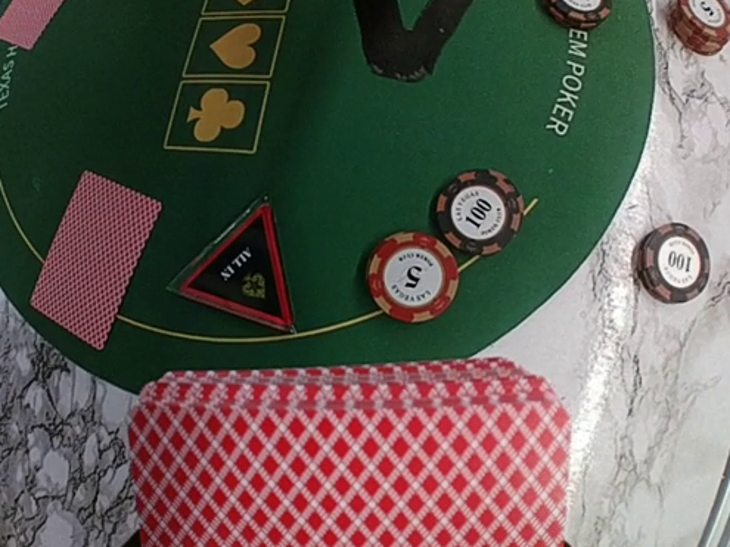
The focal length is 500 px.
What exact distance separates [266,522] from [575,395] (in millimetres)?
199

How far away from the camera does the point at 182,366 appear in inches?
9.41

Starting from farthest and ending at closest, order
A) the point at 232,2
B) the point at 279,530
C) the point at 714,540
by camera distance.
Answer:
the point at 232,2 > the point at 714,540 > the point at 279,530

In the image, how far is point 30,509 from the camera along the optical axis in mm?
238

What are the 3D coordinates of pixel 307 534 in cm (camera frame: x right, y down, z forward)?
(-0.8, 3.6, 6.1)

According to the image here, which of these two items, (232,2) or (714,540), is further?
(232,2)

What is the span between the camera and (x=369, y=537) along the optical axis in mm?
61

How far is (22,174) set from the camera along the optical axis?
264 millimetres

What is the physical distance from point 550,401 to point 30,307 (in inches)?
11.63

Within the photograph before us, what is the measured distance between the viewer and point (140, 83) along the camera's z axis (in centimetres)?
26.3

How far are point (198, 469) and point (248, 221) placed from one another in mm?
189

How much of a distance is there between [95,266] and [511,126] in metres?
0.237

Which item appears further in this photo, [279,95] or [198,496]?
[279,95]

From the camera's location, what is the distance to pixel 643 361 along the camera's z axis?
220 mm

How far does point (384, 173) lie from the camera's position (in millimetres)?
242

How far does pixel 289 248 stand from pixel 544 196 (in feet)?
0.421

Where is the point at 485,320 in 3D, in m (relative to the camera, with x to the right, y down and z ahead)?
(0.057, 0.022, 0.228)

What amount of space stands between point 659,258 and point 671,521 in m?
0.138

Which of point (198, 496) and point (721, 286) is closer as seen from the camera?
point (198, 496)

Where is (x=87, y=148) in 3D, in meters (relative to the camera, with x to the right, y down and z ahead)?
(-0.166, -0.076, 0.261)

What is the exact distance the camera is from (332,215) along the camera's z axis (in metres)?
0.241

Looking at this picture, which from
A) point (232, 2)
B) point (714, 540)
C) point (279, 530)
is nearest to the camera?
point (279, 530)

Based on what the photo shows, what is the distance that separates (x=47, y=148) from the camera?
265mm
